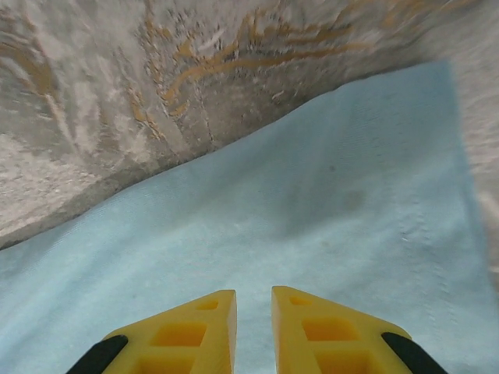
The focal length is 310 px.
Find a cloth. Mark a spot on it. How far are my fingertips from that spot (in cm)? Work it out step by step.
Where the fingertips would meet: at (253, 302), depth ≈ 9.3 cm
Cloth: at (344, 204), depth ≈ 10.9 cm
Forward = object depth - fingertip depth = 10.9 - 9.3 = 1.6 cm
Right of the fingertips ≈ 3.3 cm
Down from the fingertips ≈ -2.9 cm
Straight-line distance = sqrt(forward^2 + right^2 + down^2) = sqrt(1.6^2 + 3.3^2 + (-2.9)^2) = 4.7 cm
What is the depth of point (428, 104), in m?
0.092
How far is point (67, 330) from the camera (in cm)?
14.7
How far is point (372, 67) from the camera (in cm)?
9.0
